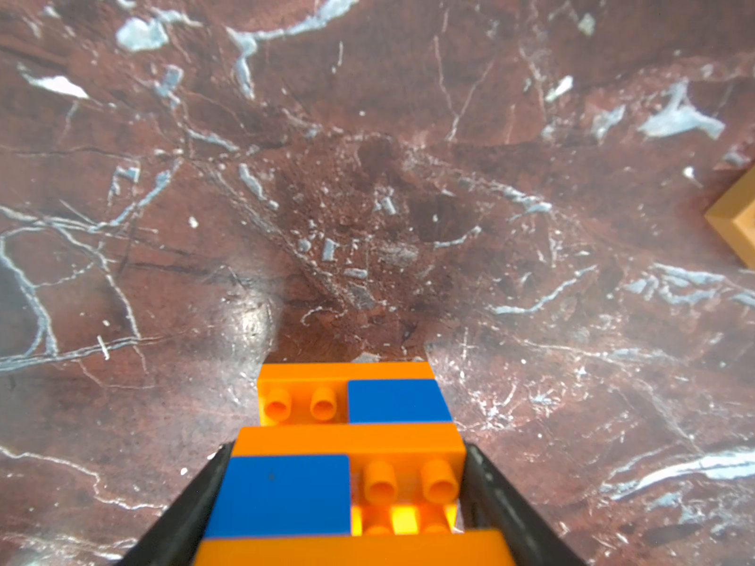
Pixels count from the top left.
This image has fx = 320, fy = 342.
### Which way should a wrist camera swing, right or left, to re-center its view from the blue square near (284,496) to the lego near (406,461)?
right

### On the horizontal interval spanning the centers of the blue square and the lego near (406,461), which end, left or right, is the blue square at?
left

